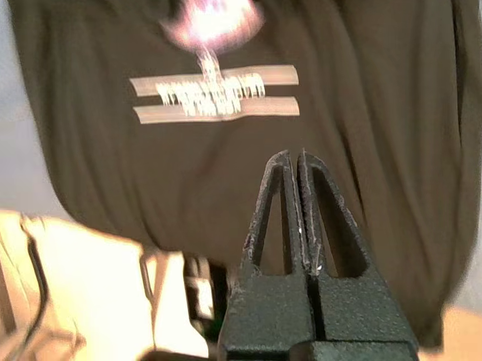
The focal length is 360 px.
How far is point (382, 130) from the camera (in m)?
0.288
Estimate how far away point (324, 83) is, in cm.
28.8
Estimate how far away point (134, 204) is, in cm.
38.9
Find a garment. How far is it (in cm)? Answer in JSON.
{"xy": [373, 30], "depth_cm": 26.9}
